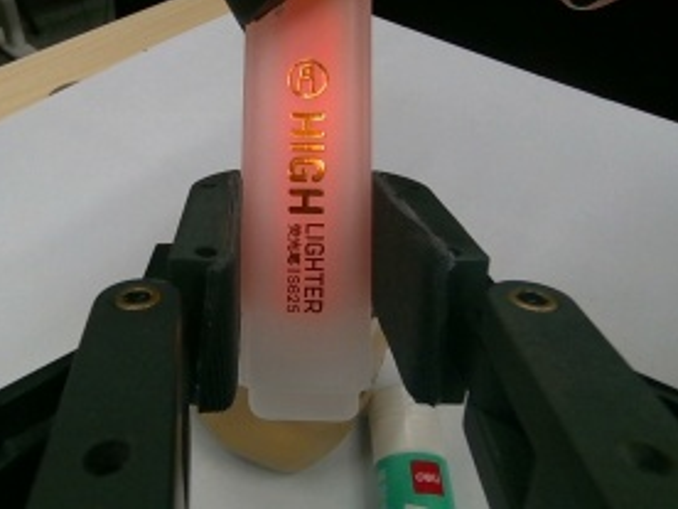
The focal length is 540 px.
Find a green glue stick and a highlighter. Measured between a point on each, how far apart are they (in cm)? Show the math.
Green glue stick: pixel (413, 478), depth ≈ 17.5 cm
Highlighter: pixel (303, 367), depth ≈ 9.0 cm
Gap across the image ≈ 7.4 cm
Depth gap = 17.5 - 9.0 = 8.5 cm
Total distance = √(gap across the image² + depth gap²) = √(7.4² + 8.5²) = 11.3 cm
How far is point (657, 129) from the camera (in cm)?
38.5
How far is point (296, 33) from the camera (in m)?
0.091
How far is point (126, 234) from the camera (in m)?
0.277
